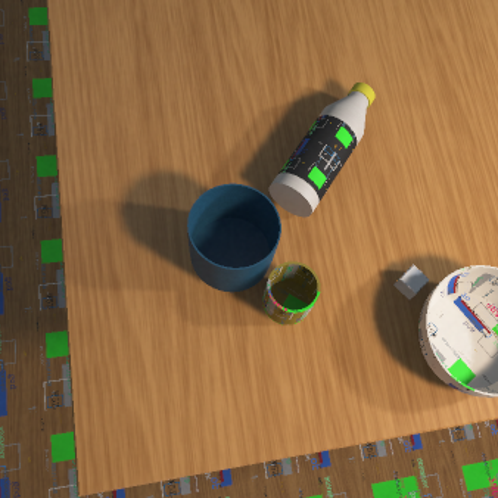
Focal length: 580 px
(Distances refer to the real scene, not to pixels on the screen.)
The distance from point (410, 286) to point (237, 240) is 20 centimeters.
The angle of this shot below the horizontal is 68°.
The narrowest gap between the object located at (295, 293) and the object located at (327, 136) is 7 centimeters.
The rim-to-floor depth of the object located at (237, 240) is 8 centimeters.
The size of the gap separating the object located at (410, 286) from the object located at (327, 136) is 12 centimeters.
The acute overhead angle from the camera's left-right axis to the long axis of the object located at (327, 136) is 58°.
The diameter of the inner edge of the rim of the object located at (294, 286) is 5 centimeters.
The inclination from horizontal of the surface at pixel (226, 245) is 0°.
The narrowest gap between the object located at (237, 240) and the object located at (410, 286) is 14 centimeters.
